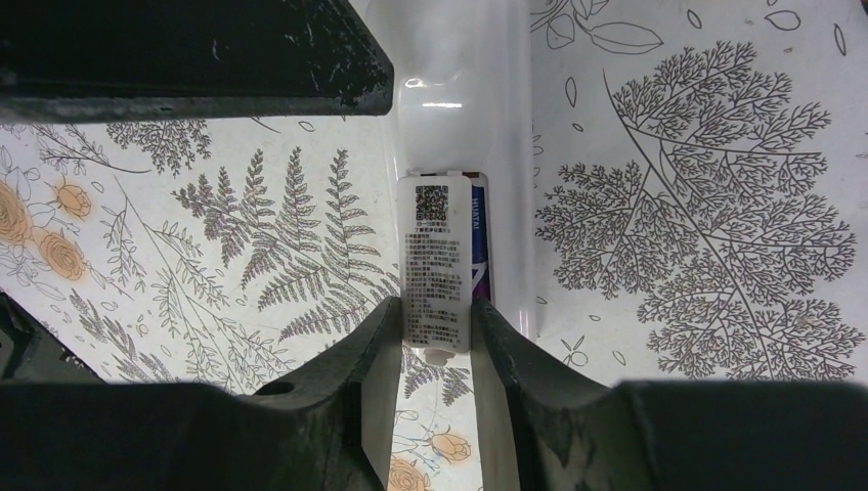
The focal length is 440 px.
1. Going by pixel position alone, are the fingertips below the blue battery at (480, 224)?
yes
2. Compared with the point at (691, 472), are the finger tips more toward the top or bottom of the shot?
top
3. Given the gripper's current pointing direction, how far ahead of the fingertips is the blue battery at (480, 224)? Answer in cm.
1.1
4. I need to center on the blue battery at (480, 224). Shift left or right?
right
